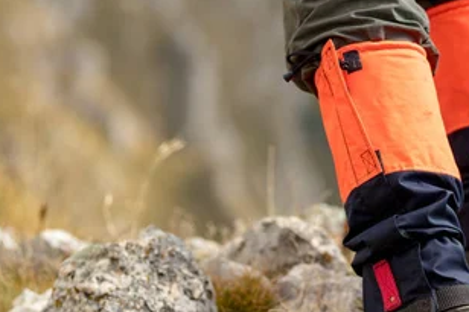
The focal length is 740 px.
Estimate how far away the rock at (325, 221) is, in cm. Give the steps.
Endpoints: (306, 208), (344, 235)
True size ~ 23.0 cm
Size in the image = sqrt((344 - 306)**2 + (235 - 208)**2) = 47 px
Distance = focal length * true size / size in the image = 740 * 23.0 / 47 = 362.1 cm
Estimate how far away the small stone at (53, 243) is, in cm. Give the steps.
Endpoints: (29, 240), (85, 247)
True size ~ 25.8 cm
Size in the image = sqrt((85 - 29)**2 + (247 - 240)**2) = 56 px
Distance = focal length * true size / size in the image = 740 * 25.8 / 56 = 340.9 cm
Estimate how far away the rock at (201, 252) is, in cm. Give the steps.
Endpoints: (186, 246), (222, 246)
True size ~ 16.6 cm
Size in the image = 222 - 186 = 36 px
Distance = focal length * true size / size in the image = 740 * 16.6 / 36 = 341.2 cm
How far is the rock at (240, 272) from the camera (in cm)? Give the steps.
Endpoints: (202, 264), (270, 286)
True size ~ 26.9 cm
Size in the image = sqrt((270 - 202)**2 + (286 - 264)**2) = 71 px
Distance = focal length * true size / size in the image = 740 * 26.9 / 71 = 280.4 cm
